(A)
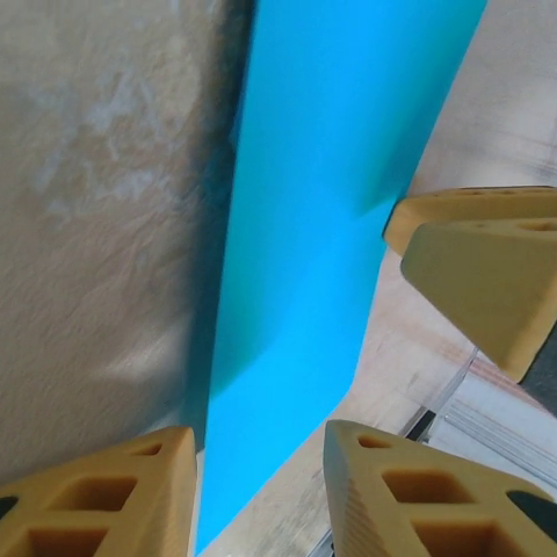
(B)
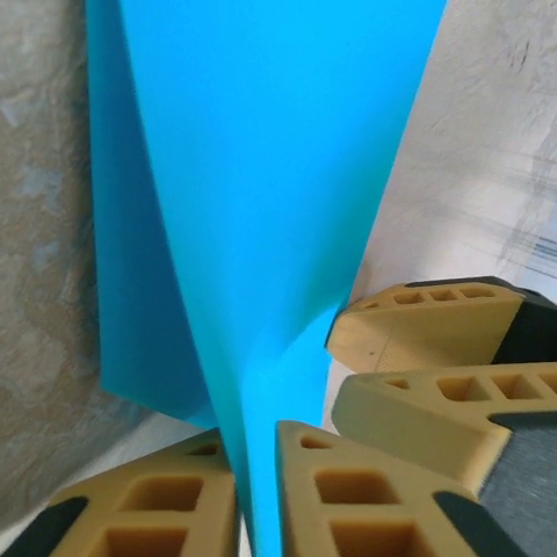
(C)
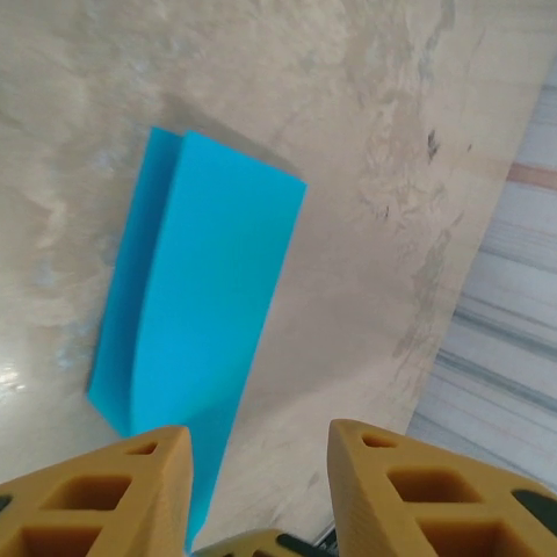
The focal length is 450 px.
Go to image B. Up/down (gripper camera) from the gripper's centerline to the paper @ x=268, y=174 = up
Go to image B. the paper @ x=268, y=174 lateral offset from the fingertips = right 0.1 inches
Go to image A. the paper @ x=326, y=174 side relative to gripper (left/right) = right
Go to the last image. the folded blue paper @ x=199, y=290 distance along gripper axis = 3.8 inches
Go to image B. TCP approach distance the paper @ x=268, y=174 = 0.9 inches
